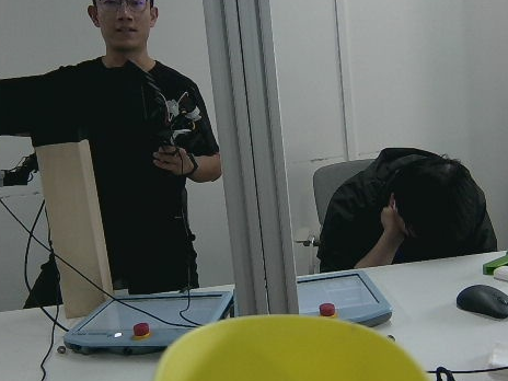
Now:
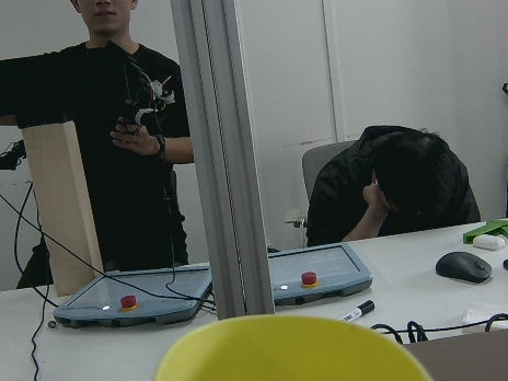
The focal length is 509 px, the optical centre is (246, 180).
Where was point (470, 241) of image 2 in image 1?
[490, 272]
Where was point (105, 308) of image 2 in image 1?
[117, 335]
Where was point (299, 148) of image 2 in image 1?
[309, 165]
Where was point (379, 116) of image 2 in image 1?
[390, 135]
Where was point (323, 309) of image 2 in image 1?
hidden
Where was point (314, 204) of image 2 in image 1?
[329, 226]
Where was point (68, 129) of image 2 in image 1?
[82, 148]
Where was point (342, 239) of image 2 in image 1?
[356, 263]
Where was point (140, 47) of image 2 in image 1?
[157, 64]
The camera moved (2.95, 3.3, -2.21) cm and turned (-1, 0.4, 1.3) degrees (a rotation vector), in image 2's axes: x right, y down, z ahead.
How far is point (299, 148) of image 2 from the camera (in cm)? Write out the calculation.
In image 1: (309, 165)
Lens distortion: small
Corrected for the turn = (309, 165) rotated by (1, -0.4, -1.3) degrees = (305, 155)
Parallax in y = 155 − 148 = 7 px, too small to triangulate
Depth by eye ≈ 245.7 cm
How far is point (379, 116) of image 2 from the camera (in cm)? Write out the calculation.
In image 1: (390, 135)
Lens distortion: small
Corrected for the turn = (390, 135) rotated by (1, -0.4, -1.3) degrees = (385, 123)
Parallax in y = 123 − 116 = 7 px, too small to triangulate
Depth by eye ≈ 246.0 cm
